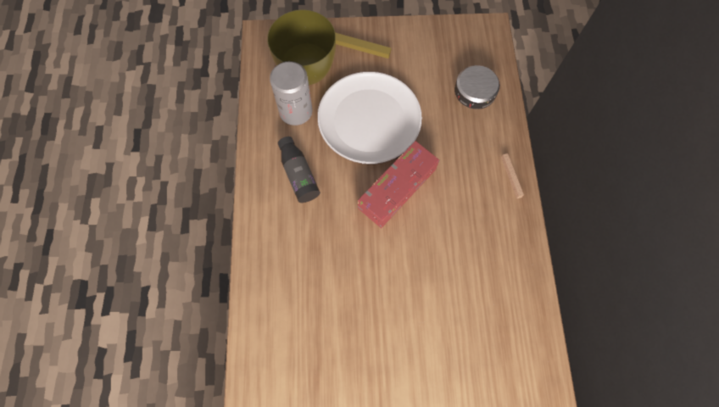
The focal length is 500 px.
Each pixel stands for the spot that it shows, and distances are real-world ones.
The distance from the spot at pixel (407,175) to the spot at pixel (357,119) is 0.171 m.
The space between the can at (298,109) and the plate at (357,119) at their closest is 0.013 m.
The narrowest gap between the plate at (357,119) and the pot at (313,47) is 0.026 m.
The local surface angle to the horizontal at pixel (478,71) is 0°.
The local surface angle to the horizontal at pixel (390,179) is 0°.
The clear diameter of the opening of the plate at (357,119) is 0.197 m.
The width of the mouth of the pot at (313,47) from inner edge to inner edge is 0.128 m.
